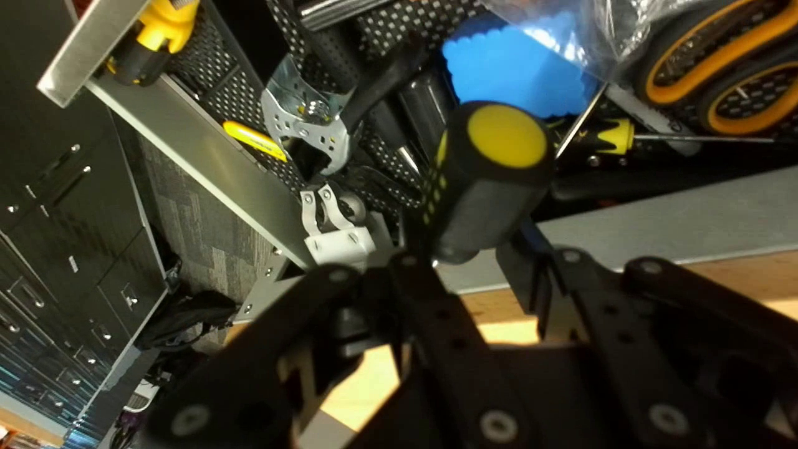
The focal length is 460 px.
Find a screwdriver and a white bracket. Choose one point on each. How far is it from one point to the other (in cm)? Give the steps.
Screwdriver: pixel (492, 181), depth ≈ 11.8 cm
White bracket: pixel (340, 246), depth ≈ 39.3 cm
Difference in the image plane ≈ 8.0 cm
Depth difference = 39.3 − 11.8 = 27.5 cm
Total distance = √(difference in the image plane² + depth difference²) = √(8.0² + 27.5²) = 28.6 cm
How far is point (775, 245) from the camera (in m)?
0.18
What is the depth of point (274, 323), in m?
0.10
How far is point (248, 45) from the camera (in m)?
0.28
